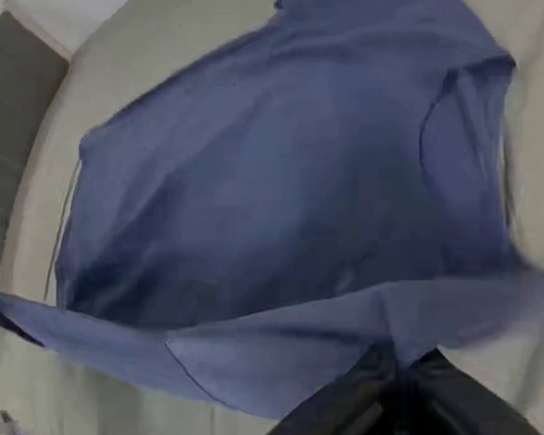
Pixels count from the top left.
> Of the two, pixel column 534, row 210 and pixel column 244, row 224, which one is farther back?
Pixel column 244, row 224
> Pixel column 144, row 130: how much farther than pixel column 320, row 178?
22.0 centimeters
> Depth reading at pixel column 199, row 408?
30.4 centimeters
